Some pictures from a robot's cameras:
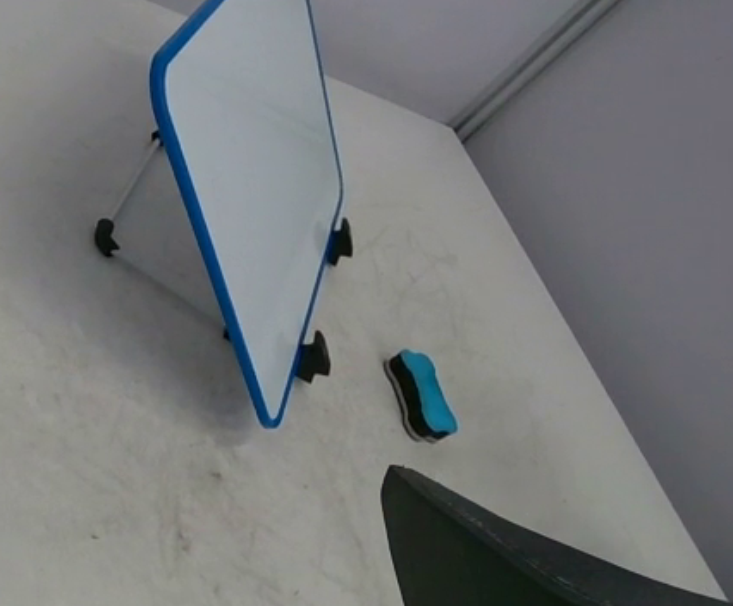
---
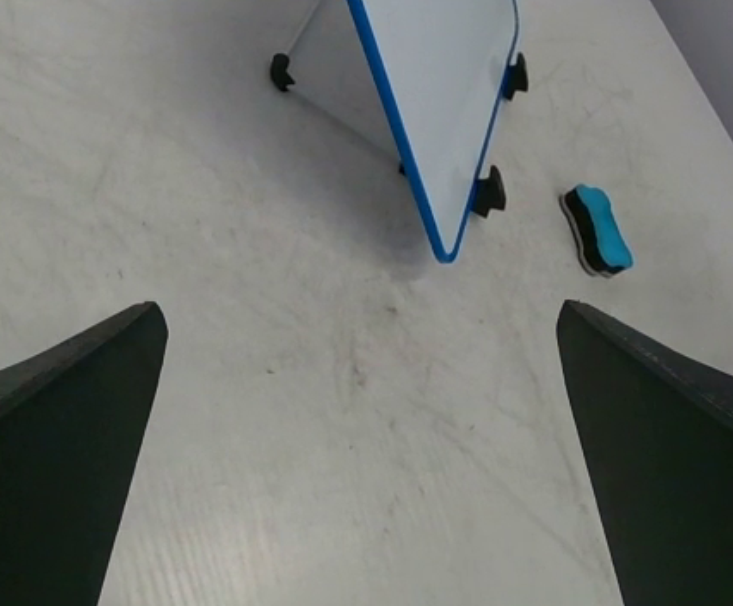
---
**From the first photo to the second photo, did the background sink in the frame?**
no

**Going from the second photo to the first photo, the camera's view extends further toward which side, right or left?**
right

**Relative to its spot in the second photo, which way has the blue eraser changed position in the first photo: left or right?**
left

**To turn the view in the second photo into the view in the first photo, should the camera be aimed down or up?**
up

